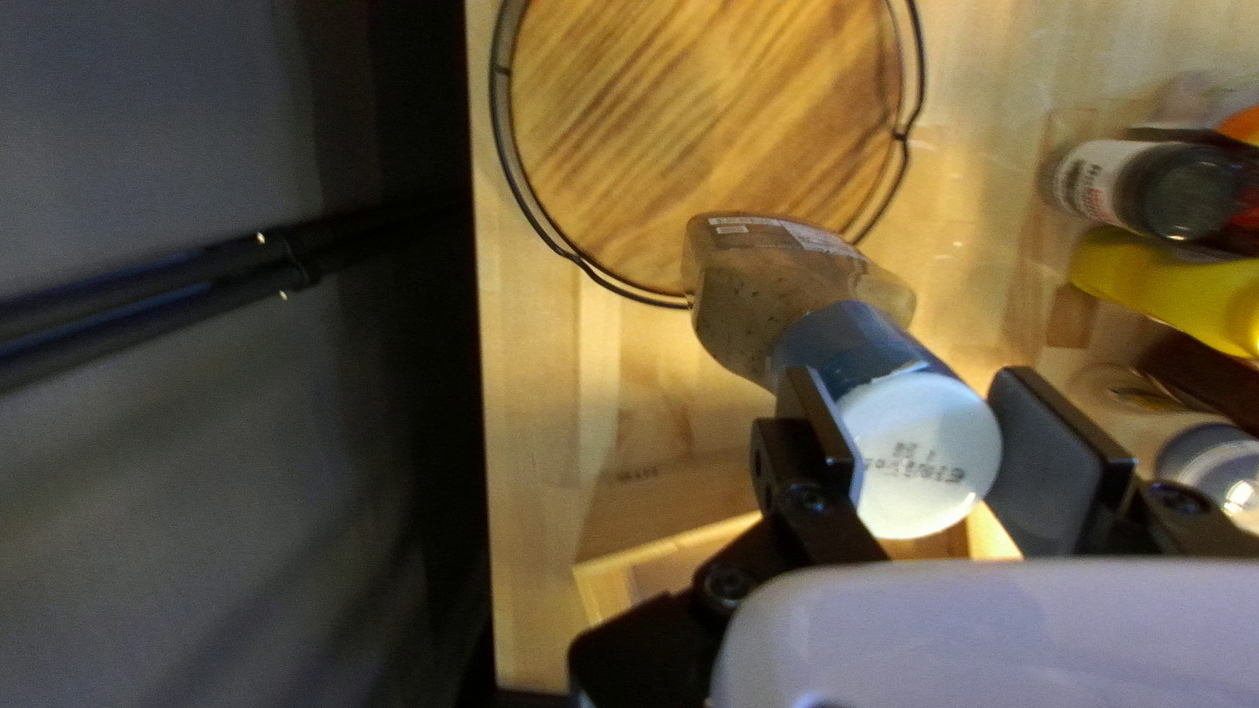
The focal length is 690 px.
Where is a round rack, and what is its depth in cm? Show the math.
Location: (709, 120)
Edges: (502, 154), (906, 154)
Size in the image = 906 - 502 = 404 px
True size ≈ 25.1 cm
Distance from the camera = focal length × true size / size in the image = 690 × 25.1 / 404 = 42.9 cm
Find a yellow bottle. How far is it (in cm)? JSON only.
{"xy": [1169, 280], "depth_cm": 35.1}
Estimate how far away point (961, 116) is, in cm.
41.9
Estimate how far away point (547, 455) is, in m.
0.527
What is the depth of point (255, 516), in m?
0.505
